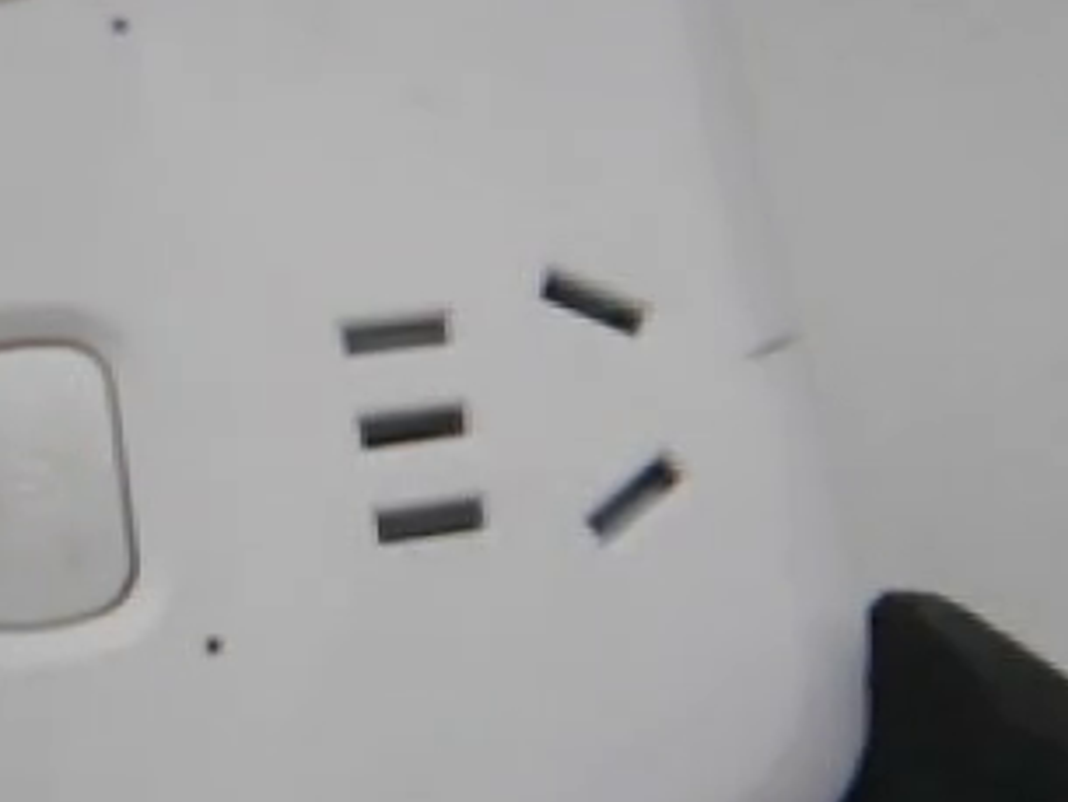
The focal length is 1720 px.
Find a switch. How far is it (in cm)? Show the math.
Pixel: (29, 418)
Edge pixels: (21, 348), (50, 623)
Size in the image = sqrt((50 - 21)^2 + (623 - 348)^2) = 277 px
True size ≈ 1.6 cm
Depth = focal length * true size / size in the image = 1720 * 1.6 / 277 = 9.9 cm
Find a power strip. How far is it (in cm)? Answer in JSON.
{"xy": [309, 541], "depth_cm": 10.0}
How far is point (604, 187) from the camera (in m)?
0.110
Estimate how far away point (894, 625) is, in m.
0.113
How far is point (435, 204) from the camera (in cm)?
10.7
